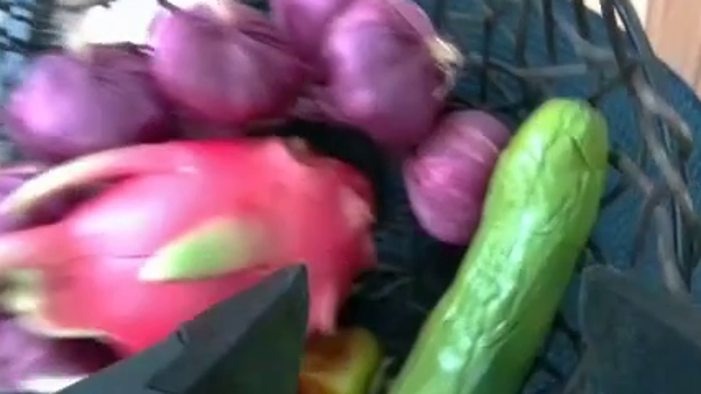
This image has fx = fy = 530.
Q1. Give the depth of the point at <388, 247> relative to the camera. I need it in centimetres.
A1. 24.0 centimetres

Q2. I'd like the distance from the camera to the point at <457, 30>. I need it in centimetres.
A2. 25.1 centimetres

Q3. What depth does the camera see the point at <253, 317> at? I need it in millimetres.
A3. 80 millimetres

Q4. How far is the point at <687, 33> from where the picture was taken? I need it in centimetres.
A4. 22.3 centimetres

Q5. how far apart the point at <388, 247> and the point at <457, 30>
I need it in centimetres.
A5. 10.9 centimetres

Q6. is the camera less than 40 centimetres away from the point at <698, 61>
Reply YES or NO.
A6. YES

